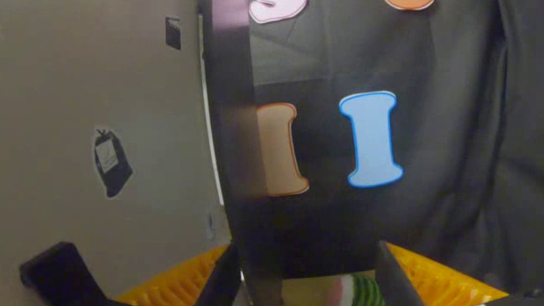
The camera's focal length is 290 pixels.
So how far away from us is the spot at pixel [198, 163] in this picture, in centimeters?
34.9
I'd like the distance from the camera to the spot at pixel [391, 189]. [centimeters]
75.8
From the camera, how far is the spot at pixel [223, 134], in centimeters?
39.2
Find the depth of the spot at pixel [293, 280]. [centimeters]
88.7
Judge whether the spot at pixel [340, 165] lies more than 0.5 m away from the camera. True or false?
true
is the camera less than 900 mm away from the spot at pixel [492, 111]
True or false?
true
